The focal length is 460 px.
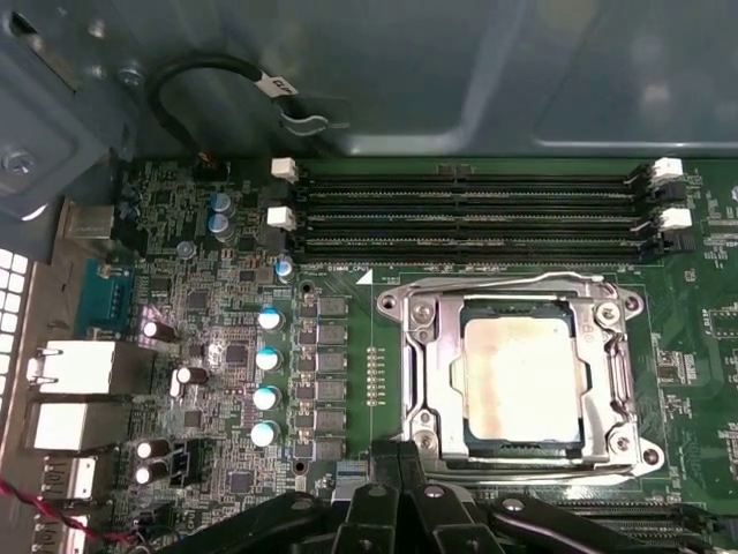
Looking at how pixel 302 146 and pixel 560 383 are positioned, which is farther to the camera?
pixel 302 146

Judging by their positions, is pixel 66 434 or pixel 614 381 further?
pixel 614 381

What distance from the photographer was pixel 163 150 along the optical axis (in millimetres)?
187

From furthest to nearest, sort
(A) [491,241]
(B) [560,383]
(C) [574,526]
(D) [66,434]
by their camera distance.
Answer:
(A) [491,241] → (B) [560,383] → (D) [66,434] → (C) [574,526]

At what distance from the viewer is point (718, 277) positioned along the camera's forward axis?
17.9cm

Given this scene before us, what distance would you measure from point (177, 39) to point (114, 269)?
92 millimetres

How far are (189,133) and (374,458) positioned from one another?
136 millimetres

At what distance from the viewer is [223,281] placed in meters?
0.18

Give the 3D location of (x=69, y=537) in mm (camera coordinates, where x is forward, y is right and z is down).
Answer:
(146, -96, 83)

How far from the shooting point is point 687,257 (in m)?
0.18

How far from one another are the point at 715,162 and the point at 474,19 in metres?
0.14

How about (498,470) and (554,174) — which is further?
(554,174)

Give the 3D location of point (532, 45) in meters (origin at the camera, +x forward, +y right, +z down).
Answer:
(0.134, 0.049, -0.070)

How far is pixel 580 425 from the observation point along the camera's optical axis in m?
0.16

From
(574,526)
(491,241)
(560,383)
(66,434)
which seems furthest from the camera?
(491,241)

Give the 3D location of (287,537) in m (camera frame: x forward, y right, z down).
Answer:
(0.094, -0.016, 0.053)

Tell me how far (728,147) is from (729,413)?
0.11 m

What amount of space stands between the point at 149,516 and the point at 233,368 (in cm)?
5.5

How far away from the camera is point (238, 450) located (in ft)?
0.55

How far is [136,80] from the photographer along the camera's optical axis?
0.14 metres

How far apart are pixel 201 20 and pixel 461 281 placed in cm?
12.2

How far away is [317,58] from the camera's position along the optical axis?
14.3cm

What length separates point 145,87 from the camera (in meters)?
0.14
